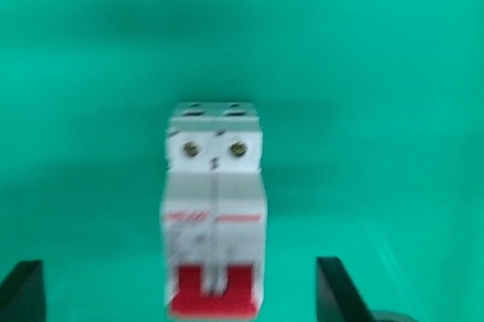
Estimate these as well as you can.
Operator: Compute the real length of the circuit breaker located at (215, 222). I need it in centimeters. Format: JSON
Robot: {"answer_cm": 9}
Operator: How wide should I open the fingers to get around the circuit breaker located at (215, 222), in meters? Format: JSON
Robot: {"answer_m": 0.04}
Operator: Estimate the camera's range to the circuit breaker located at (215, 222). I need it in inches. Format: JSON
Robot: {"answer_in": 6}
